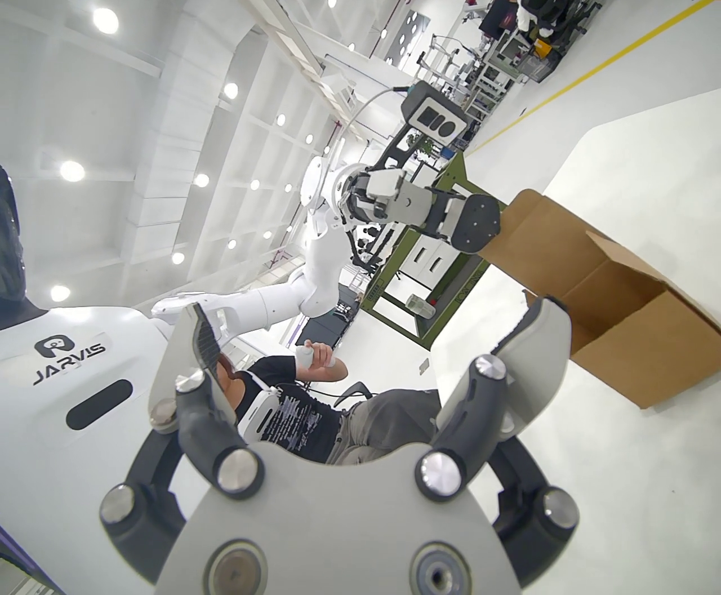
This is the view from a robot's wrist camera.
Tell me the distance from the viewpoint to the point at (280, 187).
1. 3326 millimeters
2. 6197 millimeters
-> 2.
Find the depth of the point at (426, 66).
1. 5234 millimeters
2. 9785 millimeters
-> 1.
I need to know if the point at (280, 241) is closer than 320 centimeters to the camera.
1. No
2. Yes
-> 1.
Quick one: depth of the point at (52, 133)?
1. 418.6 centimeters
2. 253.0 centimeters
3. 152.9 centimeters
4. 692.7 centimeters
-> 2.
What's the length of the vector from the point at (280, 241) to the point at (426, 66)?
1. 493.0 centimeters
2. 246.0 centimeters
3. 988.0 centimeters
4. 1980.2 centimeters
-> 1.
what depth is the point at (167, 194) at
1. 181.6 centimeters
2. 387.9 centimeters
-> 2.
